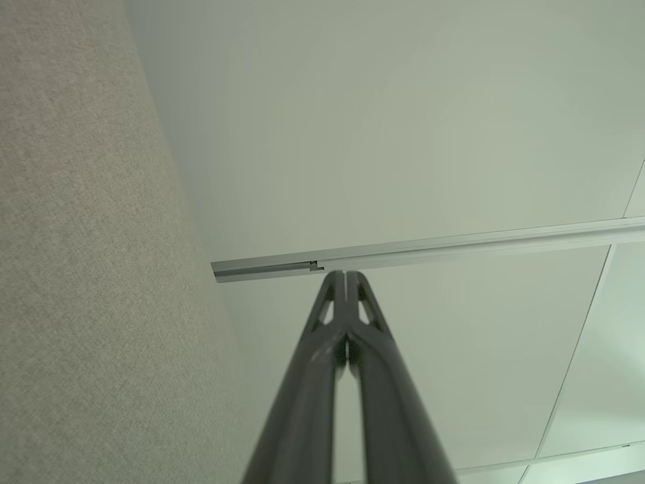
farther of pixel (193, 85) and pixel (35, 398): pixel (193, 85)
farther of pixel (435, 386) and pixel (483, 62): pixel (435, 386)
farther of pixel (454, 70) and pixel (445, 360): pixel (445, 360)
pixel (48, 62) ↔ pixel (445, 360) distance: 102.3 centimeters
